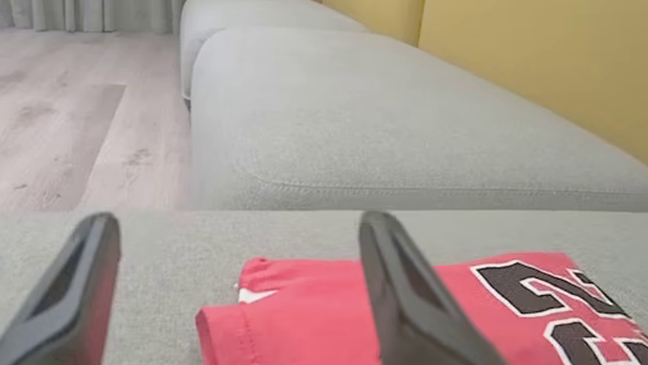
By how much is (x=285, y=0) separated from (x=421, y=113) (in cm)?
153.7

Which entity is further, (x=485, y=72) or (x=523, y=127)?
(x=485, y=72)

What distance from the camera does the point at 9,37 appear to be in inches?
123.29

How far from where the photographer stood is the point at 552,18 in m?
1.133

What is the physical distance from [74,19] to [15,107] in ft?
5.850

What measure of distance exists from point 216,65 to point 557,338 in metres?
1.028

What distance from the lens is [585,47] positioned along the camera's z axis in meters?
1.039

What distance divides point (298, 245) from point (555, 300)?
169 mm

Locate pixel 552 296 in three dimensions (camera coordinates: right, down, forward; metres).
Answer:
(0.107, 0.054, 0.306)

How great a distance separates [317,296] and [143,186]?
1.216 meters

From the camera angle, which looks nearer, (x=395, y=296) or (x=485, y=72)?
(x=395, y=296)

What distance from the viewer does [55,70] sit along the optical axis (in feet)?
8.017

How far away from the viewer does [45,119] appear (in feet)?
6.031

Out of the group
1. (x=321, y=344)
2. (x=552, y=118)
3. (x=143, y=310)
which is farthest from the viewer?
(x=552, y=118)

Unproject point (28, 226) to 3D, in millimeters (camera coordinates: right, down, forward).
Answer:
(-214, 32, 419)

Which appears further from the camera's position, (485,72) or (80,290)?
(485,72)

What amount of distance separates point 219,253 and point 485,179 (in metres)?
0.401

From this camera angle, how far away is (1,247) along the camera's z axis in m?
0.375

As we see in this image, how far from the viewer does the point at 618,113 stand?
95.5cm

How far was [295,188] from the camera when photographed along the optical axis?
655mm

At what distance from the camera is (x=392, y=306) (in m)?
0.087

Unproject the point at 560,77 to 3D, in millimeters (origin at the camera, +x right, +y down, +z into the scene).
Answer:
(397, -179, 1099)

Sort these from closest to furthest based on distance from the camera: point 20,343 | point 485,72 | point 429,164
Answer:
point 20,343 → point 429,164 → point 485,72
